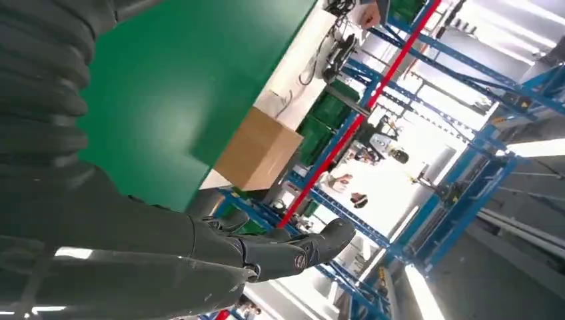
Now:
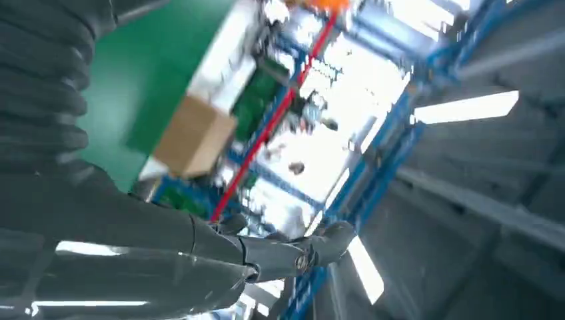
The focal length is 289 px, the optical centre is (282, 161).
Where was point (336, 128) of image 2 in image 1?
[406, 159]
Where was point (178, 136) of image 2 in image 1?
[242, 149]
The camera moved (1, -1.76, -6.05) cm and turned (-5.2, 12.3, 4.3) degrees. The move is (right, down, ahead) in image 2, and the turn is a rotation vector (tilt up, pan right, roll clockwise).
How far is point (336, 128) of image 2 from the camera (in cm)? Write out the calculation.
Same point in image 1: (406, 159)
Lens distortion: small
With the camera's turn undone = (406, 159) rotated by (5.2, -12.3, -4.3) degrees = (337, 127)
Shift in x = 337 − 336 = 1 px, too small to triangulate
Depth ≈ 415.1 cm
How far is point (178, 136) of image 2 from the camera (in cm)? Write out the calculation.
Same point in image 1: (242, 149)
Lens distortion: small
With the camera's turn undone = (242, 149) rotated by (5.2, -12.3, -4.3) degrees = (173, 127)
Shift in y = 127 − 136 = -9 px, too small to triangulate
Depth ≈ 80.1 cm
